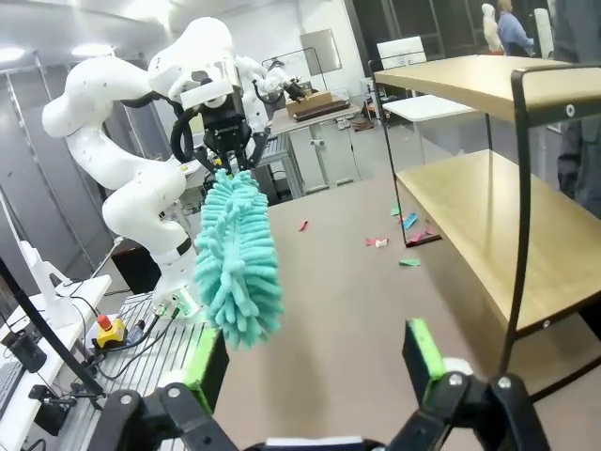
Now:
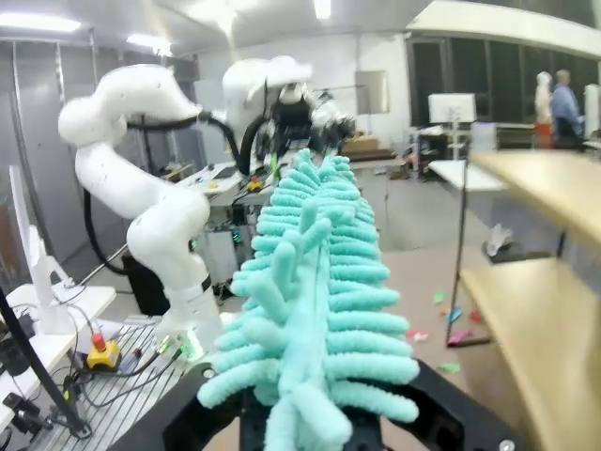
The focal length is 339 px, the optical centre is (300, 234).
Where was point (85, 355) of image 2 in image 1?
[95, 339]
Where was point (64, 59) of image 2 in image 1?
[16, 86]
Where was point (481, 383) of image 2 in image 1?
[443, 270]
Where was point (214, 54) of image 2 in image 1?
[159, 47]
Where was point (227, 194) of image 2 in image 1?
[198, 173]
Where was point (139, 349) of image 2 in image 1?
[142, 321]
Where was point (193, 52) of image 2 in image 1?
[138, 50]
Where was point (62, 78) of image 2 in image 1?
[18, 104]
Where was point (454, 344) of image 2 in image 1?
[413, 243]
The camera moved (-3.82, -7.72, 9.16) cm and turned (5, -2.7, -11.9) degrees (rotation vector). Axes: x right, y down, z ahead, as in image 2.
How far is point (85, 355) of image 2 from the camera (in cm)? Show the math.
In image 1: (95, 339)
Lens distortion: too large to triangulate
Depth by eye ≈ 77.0 cm
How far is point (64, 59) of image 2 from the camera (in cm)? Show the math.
In image 1: (16, 86)
Lens distortion: too large to triangulate
Depth by eye ≈ 269.7 cm
